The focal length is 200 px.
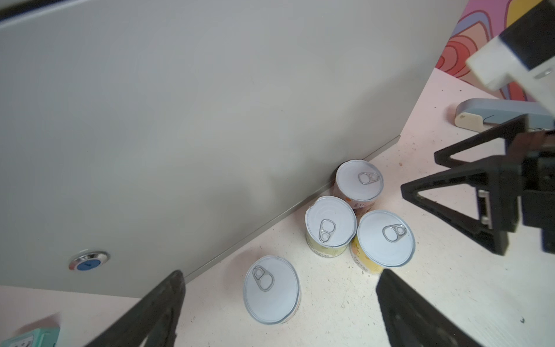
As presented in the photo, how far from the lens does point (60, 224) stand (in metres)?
0.15

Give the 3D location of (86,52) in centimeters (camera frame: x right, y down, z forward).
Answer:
(-9.3, -5.5, 9.6)

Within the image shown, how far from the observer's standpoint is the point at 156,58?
0.11 meters

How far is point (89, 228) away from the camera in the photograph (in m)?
0.16

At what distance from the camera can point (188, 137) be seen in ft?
0.51

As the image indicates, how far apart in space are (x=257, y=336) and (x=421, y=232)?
29.9 cm

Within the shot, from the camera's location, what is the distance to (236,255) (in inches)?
13.54

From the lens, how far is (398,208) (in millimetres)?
349

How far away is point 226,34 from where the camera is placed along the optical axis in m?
0.12

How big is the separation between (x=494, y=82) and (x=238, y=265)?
364 millimetres

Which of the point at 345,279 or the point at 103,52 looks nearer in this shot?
the point at 103,52

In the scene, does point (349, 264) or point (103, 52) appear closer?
point (103, 52)

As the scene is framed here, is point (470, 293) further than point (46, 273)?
Yes

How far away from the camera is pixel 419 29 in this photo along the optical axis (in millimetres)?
215

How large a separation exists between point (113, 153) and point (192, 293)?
0.27 m

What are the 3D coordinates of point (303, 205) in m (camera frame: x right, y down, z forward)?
(0.050, 0.056, 0.375)

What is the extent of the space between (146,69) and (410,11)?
239 mm

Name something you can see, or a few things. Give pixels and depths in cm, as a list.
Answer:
- round lock (87, 262): 18.6 cm
